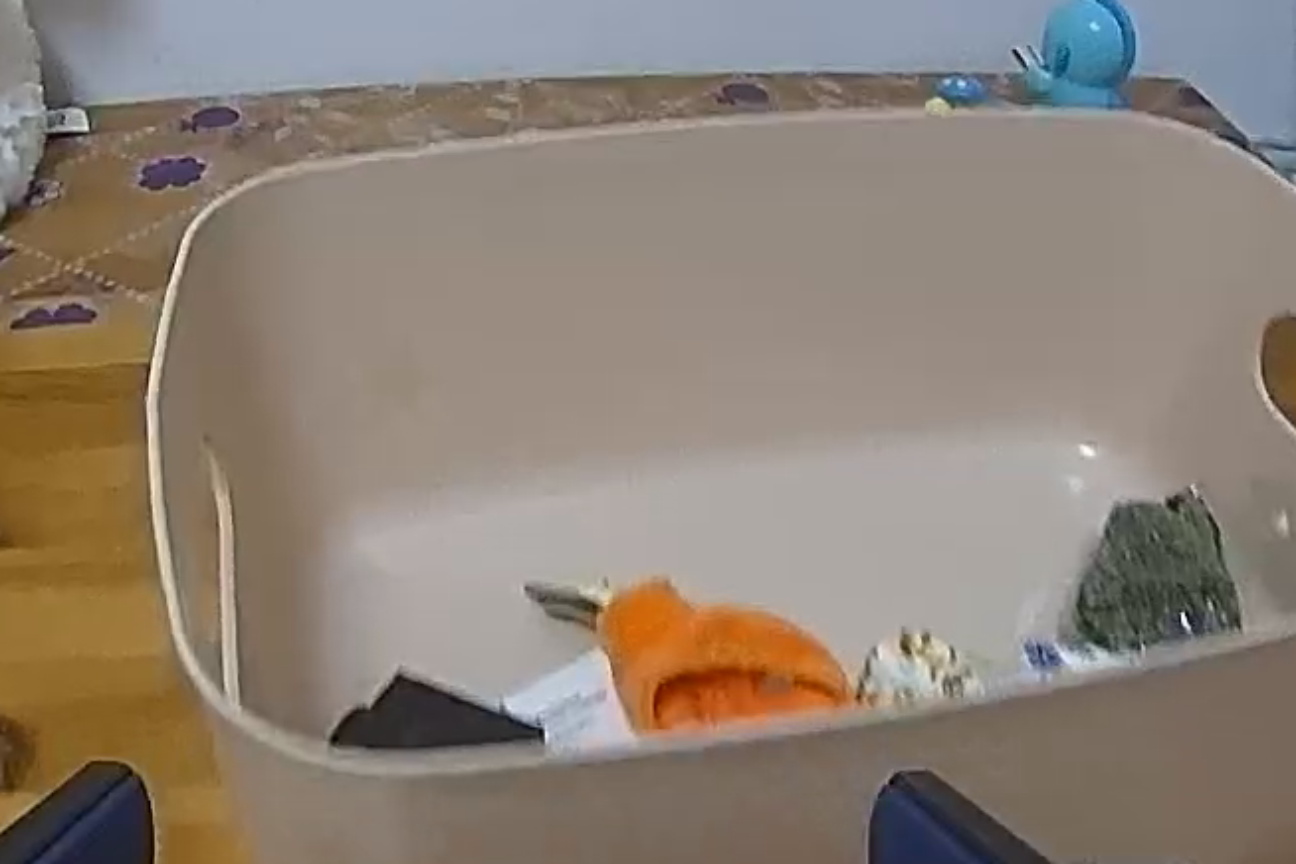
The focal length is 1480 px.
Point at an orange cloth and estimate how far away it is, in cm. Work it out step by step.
Location: (684, 660)
Opposite edges: (608, 661), (811, 637)
Apparent size = sqrt((811 - 608)**2 + (661 - 637)**2) = 204 px
True size ~ 5.1 cm
Depth = focal length * true size / apparent size = 1480 * 5.1 / 204 = 37.0 cm
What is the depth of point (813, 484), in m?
0.444
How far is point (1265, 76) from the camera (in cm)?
74.7
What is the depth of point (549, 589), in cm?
40.0
